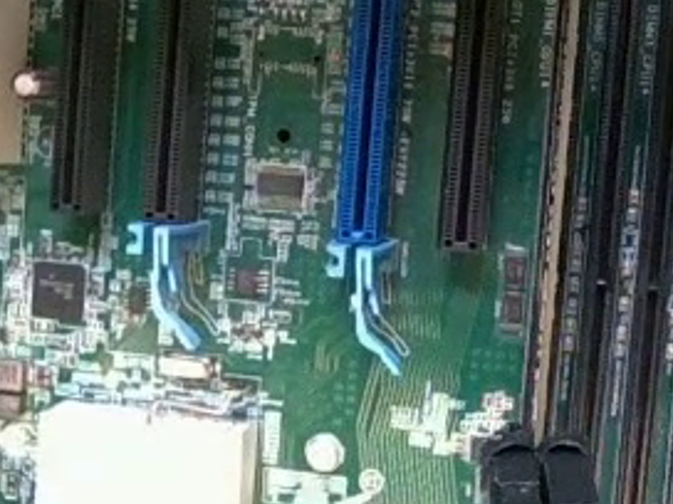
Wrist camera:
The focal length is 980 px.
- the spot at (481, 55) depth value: 189 mm.
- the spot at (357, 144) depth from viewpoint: 194 mm.
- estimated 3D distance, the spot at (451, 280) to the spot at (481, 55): 46 mm.
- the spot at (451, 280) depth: 200 mm.
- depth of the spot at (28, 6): 213 mm.
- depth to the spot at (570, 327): 193 mm.
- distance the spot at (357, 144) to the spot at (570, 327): 56 mm.
